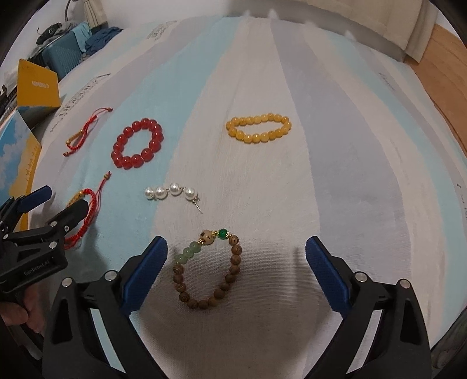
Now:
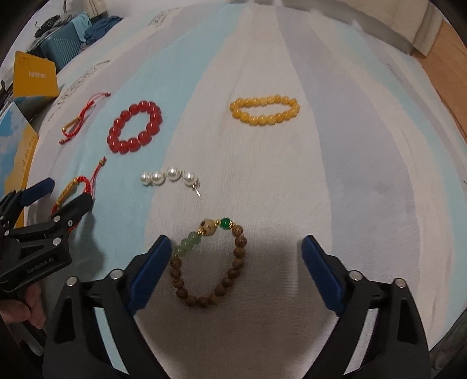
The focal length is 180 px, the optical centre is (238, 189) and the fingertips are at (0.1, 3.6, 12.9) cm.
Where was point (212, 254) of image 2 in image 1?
[211, 261]
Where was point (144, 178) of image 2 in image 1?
[148, 192]
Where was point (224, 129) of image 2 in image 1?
[221, 147]
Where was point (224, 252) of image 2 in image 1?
[222, 259]
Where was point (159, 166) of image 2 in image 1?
[162, 182]
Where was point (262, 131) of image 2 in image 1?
[256, 148]
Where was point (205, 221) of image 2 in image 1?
[204, 232]
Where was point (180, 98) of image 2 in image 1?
[179, 116]
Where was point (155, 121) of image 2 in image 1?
[156, 139]
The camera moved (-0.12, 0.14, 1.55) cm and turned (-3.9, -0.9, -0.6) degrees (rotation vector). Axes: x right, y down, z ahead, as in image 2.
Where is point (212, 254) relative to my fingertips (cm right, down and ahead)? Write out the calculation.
In image 1: (211, 261)
Lens distortion: small
Corrected for the turn = (211, 261) rotated by (3.9, 0.9, 0.6) degrees = (214, 247)
Disparity in y = 247 - 254 = -7 px, too small to triangulate
Depth by eye: about 12.1 cm
Right of the camera: about -1.9 cm
Down from the camera: about 4.6 cm
Offset = (right, down, depth) - fingertips = (-1.9, 4.6, 12.1) - (0.1, 3.6, 12.9) = (-2.0, 1.0, -0.8) cm
If I closed now, would that point be between the fingertips? yes
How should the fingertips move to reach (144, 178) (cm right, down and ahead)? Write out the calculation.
In image 1: (148, 192)
Lens distortion: too large to triangulate
Depth by eye: about 13.7 cm
Right of the camera: about -8.0 cm
Down from the camera: about -1.0 cm
Offset = (right, down, depth) - fingertips = (-8.0, -1.0, 13.7) - (0.1, 3.6, 12.9) = (-8.1, -4.6, 0.8) cm
If I closed now, would that point be between the fingertips? no
